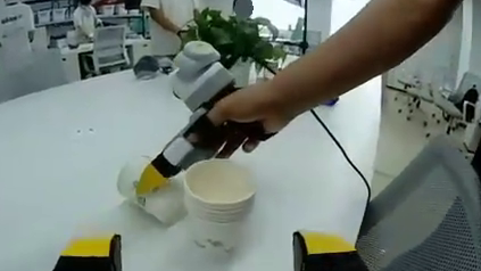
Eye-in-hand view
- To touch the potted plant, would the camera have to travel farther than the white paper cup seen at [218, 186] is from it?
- yes
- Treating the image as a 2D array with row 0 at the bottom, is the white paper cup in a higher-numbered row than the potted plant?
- no
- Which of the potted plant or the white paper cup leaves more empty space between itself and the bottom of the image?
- the potted plant
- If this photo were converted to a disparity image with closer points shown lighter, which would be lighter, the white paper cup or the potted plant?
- the white paper cup
